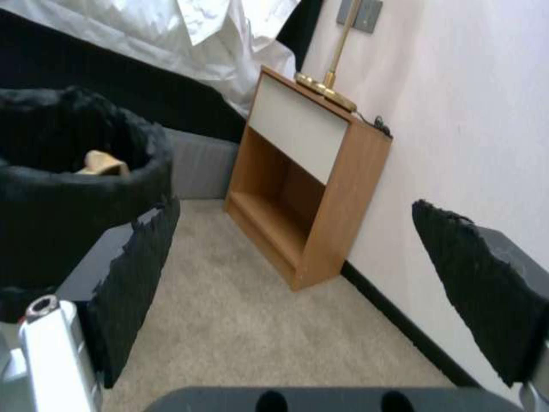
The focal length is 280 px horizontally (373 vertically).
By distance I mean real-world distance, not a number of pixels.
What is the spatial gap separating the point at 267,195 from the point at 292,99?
418 mm

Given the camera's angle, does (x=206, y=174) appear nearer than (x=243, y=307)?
No

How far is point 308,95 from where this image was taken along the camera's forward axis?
33.04 inches

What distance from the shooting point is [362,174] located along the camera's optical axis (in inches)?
36.27

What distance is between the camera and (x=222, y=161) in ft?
3.55

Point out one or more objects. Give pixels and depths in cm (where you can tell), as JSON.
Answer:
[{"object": "nightstand", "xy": [302, 188], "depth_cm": 122.8}, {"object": "bin", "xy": [75, 171]}]

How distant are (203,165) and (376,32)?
0.76m

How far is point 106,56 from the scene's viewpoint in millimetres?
716

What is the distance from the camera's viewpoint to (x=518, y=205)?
30.39 inches

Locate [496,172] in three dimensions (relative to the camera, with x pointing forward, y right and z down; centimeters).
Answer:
(80.7, 64.5, -8.0)

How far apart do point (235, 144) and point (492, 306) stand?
3.569ft

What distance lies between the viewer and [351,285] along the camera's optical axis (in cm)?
107.7

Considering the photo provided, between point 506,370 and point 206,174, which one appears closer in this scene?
point 506,370

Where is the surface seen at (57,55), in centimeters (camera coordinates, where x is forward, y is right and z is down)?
(65.1, -51.5, -27.3)

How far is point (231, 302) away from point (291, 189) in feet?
2.07

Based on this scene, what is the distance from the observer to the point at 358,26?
111.3cm

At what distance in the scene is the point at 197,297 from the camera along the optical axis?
2.239 ft

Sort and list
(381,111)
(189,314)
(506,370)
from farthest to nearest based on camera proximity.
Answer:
(381,111) → (189,314) → (506,370)
